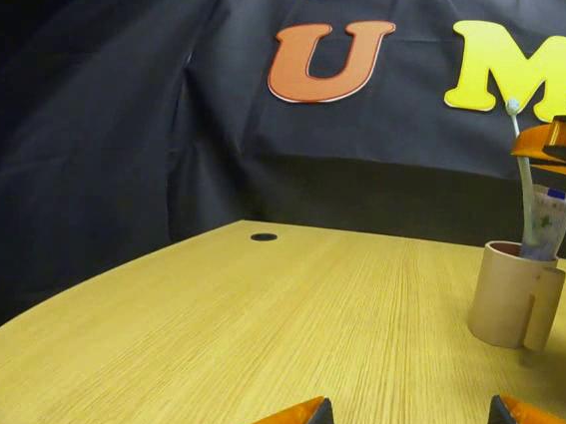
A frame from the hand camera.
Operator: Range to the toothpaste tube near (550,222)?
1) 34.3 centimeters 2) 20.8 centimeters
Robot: 2
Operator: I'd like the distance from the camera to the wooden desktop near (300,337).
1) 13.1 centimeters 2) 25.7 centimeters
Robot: 2
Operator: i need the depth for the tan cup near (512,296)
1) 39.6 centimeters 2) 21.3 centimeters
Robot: 2
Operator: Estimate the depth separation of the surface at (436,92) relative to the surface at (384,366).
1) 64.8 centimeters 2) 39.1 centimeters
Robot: 2
